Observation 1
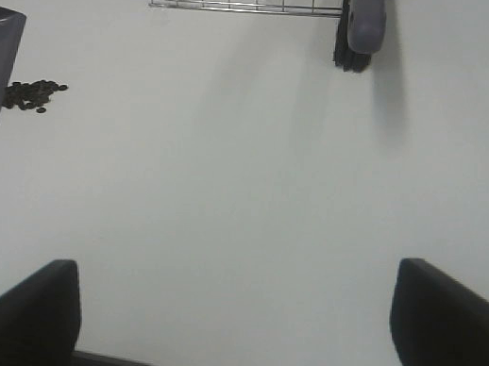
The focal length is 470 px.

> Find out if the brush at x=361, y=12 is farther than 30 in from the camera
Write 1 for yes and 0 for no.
0
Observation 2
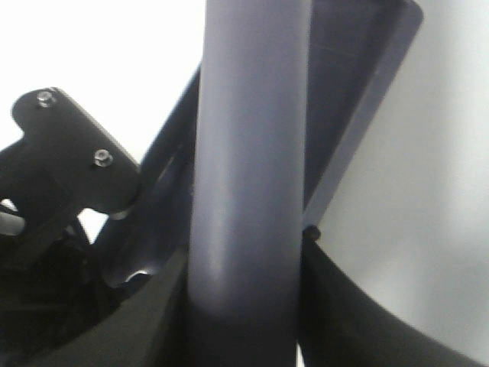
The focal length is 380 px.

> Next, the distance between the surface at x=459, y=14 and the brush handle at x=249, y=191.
5.2 in.
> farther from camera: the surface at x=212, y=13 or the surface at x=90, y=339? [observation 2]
The surface at x=212, y=13.
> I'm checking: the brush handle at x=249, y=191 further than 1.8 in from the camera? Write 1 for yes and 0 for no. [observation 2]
1
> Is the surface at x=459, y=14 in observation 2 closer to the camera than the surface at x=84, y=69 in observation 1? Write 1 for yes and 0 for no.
1
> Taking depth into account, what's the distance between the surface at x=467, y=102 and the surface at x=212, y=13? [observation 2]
4.6 in.
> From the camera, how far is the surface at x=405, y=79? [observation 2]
6.7 in.
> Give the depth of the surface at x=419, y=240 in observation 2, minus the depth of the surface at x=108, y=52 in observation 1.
-15.2 in.
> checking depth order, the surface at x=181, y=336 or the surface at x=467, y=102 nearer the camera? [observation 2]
The surface at x=181, y=336.
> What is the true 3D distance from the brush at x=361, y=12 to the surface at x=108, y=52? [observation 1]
12.2 in.
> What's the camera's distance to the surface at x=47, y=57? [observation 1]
21.3 in.
